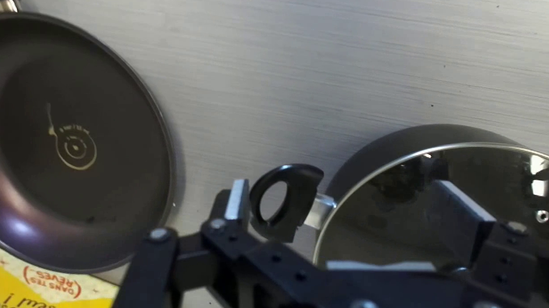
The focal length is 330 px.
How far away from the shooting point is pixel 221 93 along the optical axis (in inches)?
14.88

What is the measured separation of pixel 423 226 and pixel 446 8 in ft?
0.713

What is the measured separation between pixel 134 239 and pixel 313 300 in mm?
417

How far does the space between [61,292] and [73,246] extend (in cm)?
9.9

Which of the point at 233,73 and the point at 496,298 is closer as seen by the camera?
the point at 496,298

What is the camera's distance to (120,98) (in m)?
0.388

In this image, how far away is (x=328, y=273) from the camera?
0.282ft

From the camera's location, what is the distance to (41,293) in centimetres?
49.5

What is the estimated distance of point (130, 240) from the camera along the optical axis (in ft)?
1.435

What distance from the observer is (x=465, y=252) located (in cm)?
13.1

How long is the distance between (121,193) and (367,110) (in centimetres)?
33.0

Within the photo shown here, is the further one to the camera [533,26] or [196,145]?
[196,145]

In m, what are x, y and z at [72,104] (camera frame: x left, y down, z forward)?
(0.248, -0.061, 0.404)

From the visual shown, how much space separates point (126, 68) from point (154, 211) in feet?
0.609

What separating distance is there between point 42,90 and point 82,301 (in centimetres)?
31.2

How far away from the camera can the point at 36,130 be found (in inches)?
16.67

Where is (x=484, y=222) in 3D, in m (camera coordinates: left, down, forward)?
(-0.080, 0.026, 0.124)

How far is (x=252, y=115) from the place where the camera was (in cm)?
38.0

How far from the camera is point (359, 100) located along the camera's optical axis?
356 millimetres

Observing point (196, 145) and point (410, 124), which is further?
point (196, 145)

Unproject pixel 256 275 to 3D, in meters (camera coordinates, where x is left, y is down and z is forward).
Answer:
(0.005, 0.034, 0.091)

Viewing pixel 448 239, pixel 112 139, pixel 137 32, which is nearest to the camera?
pixel 448 239

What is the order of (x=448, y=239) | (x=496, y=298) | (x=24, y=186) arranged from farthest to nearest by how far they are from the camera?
(x=24, y=186) > (x=448, y=239) > (x=496, y=298)
